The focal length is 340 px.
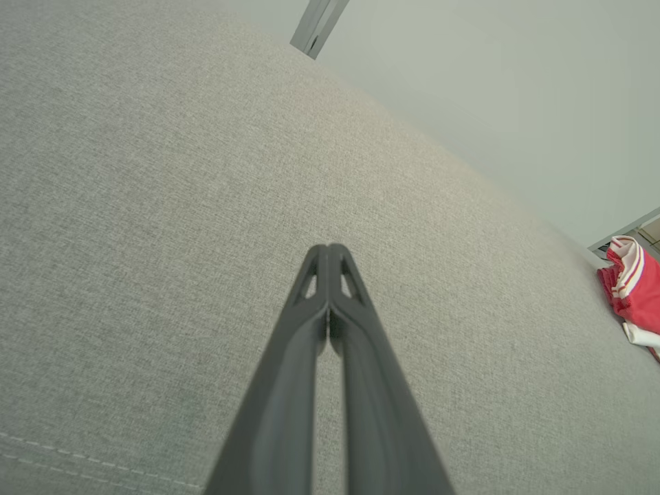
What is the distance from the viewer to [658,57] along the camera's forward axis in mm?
614

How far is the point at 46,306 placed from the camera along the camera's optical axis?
5.58 inches

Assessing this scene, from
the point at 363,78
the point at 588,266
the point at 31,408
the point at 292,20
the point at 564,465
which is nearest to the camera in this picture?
the point at 31,408

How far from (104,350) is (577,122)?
91.6cm

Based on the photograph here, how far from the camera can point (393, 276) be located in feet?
0.81

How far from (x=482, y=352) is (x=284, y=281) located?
0.538 ft

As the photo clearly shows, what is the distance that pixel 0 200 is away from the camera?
0.484ft

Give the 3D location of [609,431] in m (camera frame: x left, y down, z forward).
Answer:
(-0.253, 0.167, 0.303)

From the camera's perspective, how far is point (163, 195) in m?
0.19

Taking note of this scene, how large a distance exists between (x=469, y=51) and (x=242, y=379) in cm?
74.3

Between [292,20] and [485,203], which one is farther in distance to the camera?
[292,20]

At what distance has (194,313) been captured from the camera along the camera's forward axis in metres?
0.17

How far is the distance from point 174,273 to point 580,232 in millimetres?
1064

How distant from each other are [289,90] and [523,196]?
2.505 ft

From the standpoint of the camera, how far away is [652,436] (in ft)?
1.13

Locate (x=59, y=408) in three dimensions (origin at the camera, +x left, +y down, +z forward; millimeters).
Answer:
(113, 67, 133)

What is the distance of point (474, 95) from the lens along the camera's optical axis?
2.345ft

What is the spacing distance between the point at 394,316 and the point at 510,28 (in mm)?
678

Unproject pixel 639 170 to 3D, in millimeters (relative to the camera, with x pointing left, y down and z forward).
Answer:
(-716, -177, 766)

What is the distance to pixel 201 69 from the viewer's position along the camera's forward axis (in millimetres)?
266

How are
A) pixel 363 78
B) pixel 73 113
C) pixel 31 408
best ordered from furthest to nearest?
pixel 363 78
pixel 73 113
pixel 31 408

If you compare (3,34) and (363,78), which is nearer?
(3,34)

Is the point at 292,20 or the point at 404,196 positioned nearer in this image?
the point at 404,196
